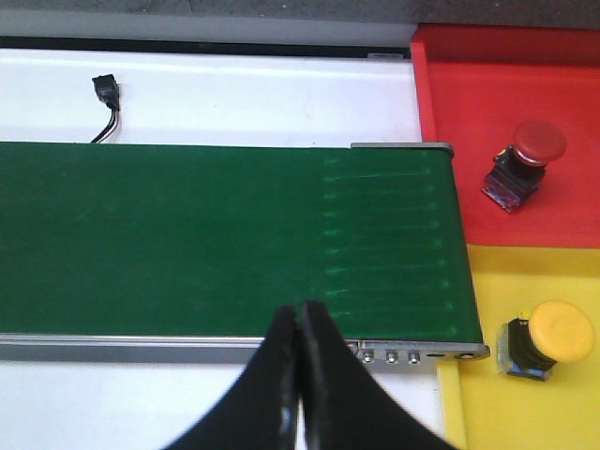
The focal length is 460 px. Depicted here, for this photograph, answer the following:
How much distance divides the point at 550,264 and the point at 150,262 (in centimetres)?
30.4

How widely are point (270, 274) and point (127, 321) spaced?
9.4cm

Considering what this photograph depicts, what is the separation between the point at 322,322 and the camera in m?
0.101

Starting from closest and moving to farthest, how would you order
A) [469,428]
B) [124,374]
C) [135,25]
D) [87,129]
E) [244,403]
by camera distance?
[244,403] → [469,428] → [124,374] → [87,129] → [135,25]

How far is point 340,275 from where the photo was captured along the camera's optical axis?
12.04 inches

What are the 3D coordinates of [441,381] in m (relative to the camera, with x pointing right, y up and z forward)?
(0.097, -0.112, 0.313)

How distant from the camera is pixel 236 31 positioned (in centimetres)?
48.9

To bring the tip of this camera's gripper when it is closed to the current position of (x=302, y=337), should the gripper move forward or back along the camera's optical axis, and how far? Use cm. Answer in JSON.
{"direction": "back", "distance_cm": 2.3}

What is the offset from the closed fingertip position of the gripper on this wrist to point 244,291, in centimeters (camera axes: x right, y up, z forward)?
(-3.7, -1.8, 18.4)

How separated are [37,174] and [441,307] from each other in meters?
0.300

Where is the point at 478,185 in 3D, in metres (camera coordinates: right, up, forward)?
(0.165, 0.026, 0.420)

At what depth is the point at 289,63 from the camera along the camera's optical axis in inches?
19.67

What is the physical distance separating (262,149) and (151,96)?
186 millimetres

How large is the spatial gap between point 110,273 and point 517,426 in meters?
0.296

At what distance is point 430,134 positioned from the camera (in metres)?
0.409

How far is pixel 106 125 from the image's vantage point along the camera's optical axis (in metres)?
0.455

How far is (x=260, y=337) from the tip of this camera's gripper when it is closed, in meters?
0.176

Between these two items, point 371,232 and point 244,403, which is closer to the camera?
point 244,403

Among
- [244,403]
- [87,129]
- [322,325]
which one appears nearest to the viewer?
[244,403]

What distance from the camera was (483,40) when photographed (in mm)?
466

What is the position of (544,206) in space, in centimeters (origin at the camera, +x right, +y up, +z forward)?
(21.7, 0.6, 40.8)

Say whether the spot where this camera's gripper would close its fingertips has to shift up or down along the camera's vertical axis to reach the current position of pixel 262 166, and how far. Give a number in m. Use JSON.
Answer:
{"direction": "up", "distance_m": 0.068}

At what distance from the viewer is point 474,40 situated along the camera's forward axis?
1.532ft

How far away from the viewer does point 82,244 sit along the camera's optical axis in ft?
1.040

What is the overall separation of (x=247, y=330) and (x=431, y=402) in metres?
0.148

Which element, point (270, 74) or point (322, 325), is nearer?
point (322, 325)
